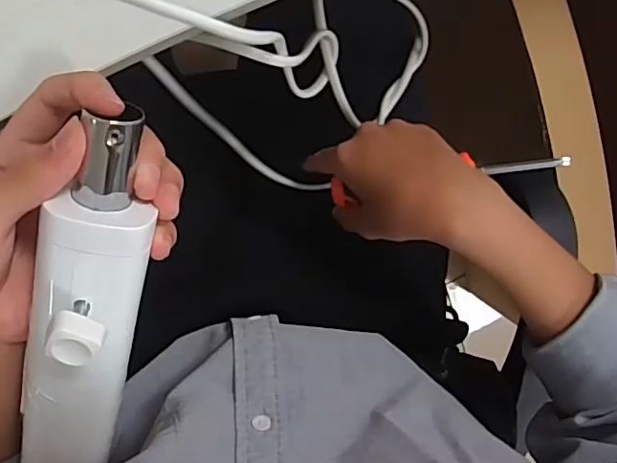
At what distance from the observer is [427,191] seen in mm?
356

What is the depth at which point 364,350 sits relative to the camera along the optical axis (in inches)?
15.66

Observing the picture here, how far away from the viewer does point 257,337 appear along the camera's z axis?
0.373 metres

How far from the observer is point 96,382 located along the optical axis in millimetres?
248

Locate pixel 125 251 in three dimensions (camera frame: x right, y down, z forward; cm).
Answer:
(-7.0, 0.8, 21.9)

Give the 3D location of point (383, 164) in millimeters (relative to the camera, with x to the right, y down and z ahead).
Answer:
(50, -43, 382)

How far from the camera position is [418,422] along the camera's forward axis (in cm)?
35.1

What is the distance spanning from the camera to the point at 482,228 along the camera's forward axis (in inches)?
13.56

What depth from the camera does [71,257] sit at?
21.5 centimetres

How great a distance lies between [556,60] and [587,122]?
0.237 feet

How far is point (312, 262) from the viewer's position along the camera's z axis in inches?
19.40

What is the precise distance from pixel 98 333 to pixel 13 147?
89mm

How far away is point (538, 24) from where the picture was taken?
49.4cm

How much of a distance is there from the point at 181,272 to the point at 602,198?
421 mm

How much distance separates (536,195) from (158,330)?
346 mm

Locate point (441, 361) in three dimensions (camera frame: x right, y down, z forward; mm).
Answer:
(112, 104, 465)
